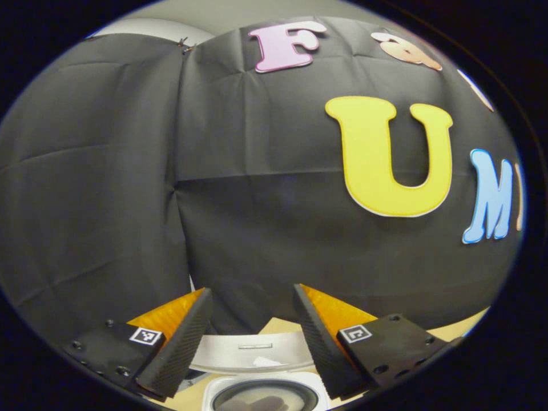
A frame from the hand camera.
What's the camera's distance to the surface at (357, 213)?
405 mm
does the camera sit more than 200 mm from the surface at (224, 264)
yes
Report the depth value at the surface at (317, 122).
393 mm
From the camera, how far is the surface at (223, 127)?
479 mm
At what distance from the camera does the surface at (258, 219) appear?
498 mm
